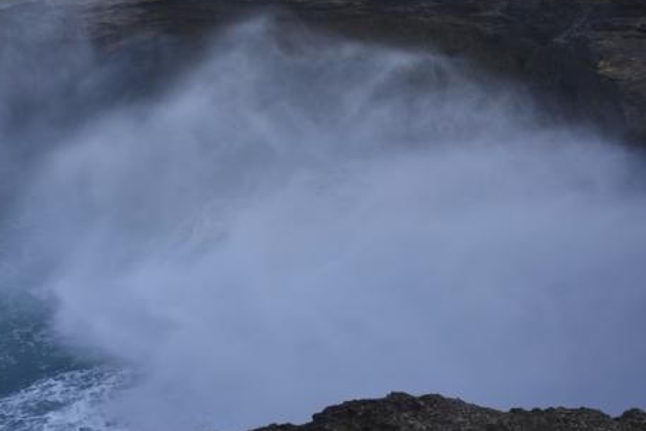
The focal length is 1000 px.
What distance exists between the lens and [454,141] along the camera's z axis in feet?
62.4

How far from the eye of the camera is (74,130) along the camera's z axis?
73.7 feet

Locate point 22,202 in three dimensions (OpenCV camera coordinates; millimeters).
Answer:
(-6228, -266, 20439)

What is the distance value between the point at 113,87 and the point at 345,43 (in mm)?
5544

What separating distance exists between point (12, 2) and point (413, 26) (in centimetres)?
822

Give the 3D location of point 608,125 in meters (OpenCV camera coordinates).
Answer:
(4.48, -1.41, 16.13)

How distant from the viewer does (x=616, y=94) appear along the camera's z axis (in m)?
14.5

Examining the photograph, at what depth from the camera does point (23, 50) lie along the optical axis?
835 inches

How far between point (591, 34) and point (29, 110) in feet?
42.8

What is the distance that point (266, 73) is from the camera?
21.1 meters

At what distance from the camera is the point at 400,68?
19839 mm

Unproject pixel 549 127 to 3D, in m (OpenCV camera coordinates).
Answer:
(3.91, -1.52, 17.62)

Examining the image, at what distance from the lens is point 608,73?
13.9 meters

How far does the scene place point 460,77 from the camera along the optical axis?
1917 cm

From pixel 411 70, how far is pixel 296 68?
2581 mm

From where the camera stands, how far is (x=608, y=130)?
1620 centimetres
